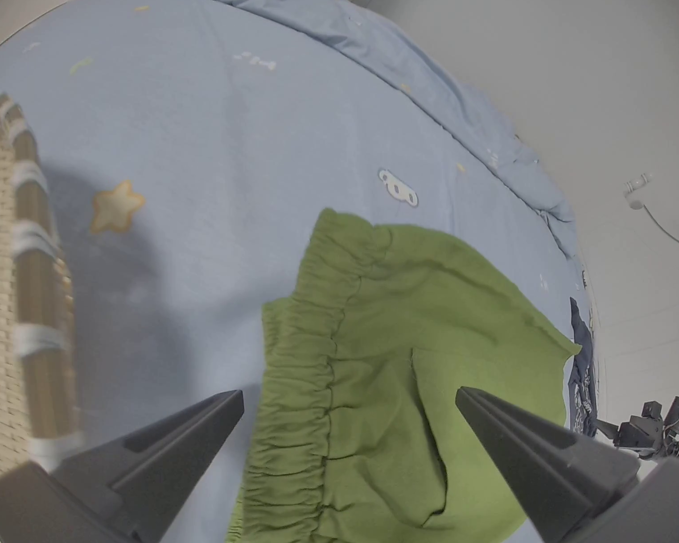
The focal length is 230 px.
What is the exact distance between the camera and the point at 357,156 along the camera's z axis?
0.214 meters

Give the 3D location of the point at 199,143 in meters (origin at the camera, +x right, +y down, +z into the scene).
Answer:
(-0.103, -0.094, 0.141)

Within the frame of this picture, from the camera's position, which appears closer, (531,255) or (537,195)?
(531,255)

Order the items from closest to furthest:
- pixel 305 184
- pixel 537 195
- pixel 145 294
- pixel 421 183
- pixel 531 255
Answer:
pixel 145 294 → pixel 305 184 → pixel 421 183 → pixel 531 255 → pixel 537 195

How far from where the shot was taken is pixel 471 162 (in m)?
0.382

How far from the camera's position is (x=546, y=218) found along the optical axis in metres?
0.583

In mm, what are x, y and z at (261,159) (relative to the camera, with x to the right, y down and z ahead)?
(-59, -85, 161)

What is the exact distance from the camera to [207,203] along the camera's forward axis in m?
0.131

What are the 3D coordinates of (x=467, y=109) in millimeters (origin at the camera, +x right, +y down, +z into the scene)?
(267, -351, 392)

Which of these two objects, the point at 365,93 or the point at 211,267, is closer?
the point at 211,267

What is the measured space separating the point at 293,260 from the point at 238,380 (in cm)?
7.8

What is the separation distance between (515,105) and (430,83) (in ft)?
3.421

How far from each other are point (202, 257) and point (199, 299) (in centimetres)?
2.4

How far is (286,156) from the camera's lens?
0.173 meters

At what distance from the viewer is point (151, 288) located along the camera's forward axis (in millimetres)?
101

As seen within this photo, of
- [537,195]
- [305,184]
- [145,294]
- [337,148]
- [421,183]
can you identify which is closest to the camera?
[145,294]

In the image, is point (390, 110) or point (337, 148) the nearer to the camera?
point (337, 148)

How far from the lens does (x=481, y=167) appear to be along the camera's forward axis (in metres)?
0.406

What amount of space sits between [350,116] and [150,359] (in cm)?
28.8

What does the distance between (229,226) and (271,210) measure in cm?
3.0

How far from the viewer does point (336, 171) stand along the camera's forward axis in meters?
0.192

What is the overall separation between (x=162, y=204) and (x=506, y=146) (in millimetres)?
640

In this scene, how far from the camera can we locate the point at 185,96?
0.149m
